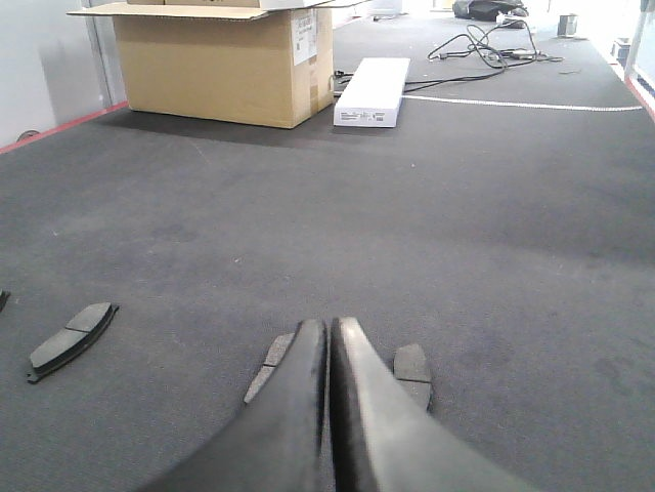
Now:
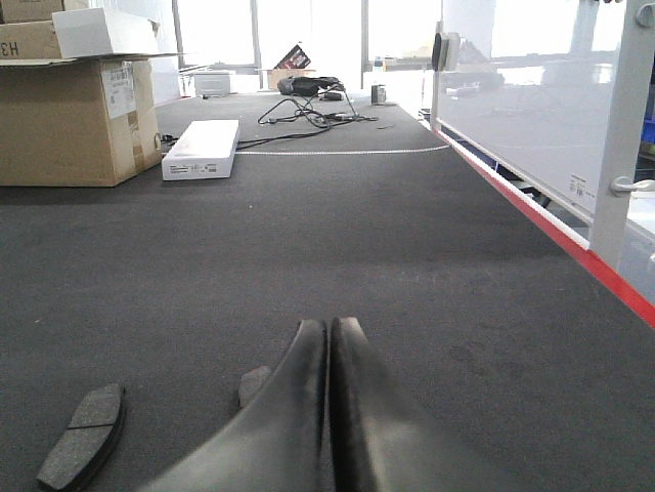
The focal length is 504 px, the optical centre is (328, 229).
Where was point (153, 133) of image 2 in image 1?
[328, 75]
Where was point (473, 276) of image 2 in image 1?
[638, 282]
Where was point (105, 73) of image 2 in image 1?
[294, 21]
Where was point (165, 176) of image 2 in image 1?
[336, 121]
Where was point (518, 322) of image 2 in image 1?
out of view
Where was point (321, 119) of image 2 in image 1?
[496, 56]
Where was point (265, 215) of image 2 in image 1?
[427, 177]
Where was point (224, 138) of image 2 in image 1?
[393, 84]
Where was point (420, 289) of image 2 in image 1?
[576, 288]
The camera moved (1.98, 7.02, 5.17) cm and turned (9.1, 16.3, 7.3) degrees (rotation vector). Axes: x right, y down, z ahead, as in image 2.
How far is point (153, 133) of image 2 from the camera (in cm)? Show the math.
Match in image 1: (328, 75)
Lens distortion: small
With the camera's turn undone = (328, 75) rotated by (-9.1, -16.3, -7.3) degrees = (168, 165)
Shift in y = 165 - 133 = 32 px
Pixels from centre = 165 - 229 = -64 px
Depth = (focal length × move down - pixels from centre × move ahead) / shift = (504 × 7.02 - (-64) × 5.17) / 32 = (3538.08 - (-330.88)) / 32 = 3868.96 / 32 = 120.9 cm
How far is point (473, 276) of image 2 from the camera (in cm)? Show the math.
Match in image 1: (638, 282)
Lens distortion: small
With the camera's turn undone = (638, 282) rotated by (-9.1, -16.3, -7.3) degrees = (479, 326)
Shift in y = 326 - 276 = 50 px
Pixels from centre = 326 - 229 = 97 px
Depth = (focal length × move down - pixels from centre × move ahead) / shift = (504 × 7.02 - 97 × 5.17) / 50 = (3538.08 - 501.49) / 50 = 3036.59 / 50 = 60.7 cm
